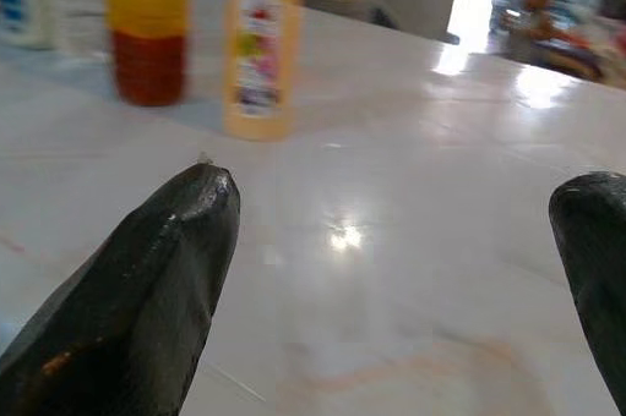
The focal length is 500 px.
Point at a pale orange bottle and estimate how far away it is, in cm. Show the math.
Location: (261, 26)
Opposite edges: (225, 21), (300, 27)
Span in pixels = sqrt((300 - 225)**2 + (27 - 21)**2) = 75 px
Physical span ~ 5.3 cm
Distance from the camera = focal length * physical span / span in pixels = 500 * 5.3 / 75 = 35.3 cm
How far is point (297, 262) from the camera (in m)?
0.27
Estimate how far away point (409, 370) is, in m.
0.22
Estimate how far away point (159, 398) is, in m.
0.07
